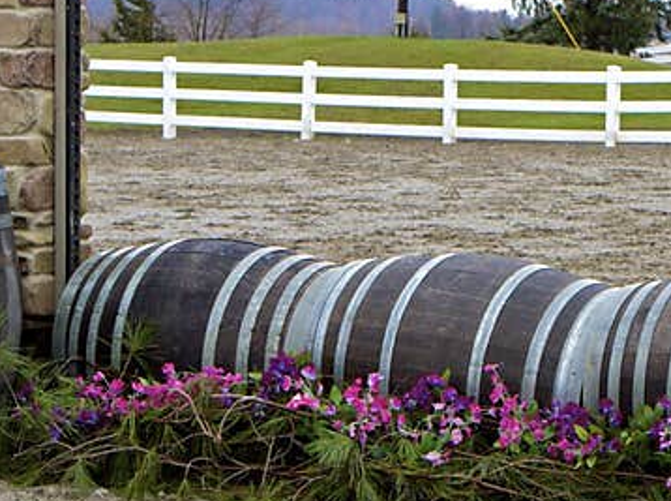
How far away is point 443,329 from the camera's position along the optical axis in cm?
688

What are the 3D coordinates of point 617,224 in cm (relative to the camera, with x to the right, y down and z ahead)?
(222, -21, 1611)

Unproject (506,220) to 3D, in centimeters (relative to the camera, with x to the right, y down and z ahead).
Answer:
(137, -24, 1636)

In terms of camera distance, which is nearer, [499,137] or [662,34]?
[499,137]

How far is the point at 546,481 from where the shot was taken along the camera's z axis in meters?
6.48

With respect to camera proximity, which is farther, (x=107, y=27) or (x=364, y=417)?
(x=107, y=27)

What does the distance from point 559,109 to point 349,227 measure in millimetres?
10144

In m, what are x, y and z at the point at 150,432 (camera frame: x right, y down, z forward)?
(-0.63, 0.62, 7.08)

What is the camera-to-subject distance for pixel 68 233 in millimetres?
7816

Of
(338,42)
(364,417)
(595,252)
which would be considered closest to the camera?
(364,417)

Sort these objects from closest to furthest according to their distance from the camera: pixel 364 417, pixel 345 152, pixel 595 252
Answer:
pixel 364 417
pixel 595 252
pixel 345 152

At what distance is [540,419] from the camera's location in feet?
21.8

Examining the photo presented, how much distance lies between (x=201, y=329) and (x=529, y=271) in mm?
1194

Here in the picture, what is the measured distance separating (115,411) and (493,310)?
137 cm

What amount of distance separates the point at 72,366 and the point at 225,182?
40.9ft

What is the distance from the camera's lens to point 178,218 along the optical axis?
16.5m

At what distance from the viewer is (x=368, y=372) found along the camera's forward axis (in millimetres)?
6955

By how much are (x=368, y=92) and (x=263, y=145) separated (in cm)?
609

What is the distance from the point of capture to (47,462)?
23.4 feet

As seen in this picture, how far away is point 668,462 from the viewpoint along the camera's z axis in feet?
20.9

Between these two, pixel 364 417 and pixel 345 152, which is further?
pixel 345 152

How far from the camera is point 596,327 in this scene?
22.0 feet

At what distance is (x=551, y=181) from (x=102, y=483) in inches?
535
